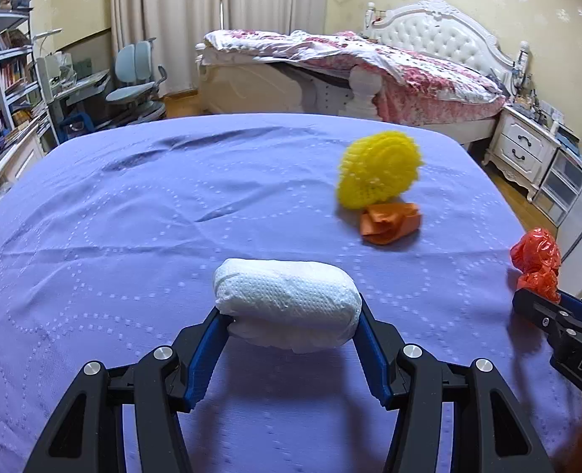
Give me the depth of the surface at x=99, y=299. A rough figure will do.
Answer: About 0.14 m from the camera.
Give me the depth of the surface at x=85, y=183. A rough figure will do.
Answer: About 0.23 m from the camera.
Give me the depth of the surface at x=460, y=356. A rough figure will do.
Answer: About 0.12 m from the camera.
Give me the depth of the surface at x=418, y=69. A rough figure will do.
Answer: About 0.73 m from the camera.
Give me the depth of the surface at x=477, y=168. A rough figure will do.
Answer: About 0.28 m from the camera.
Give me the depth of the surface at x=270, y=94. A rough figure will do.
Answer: About 1.02 m from the camera.
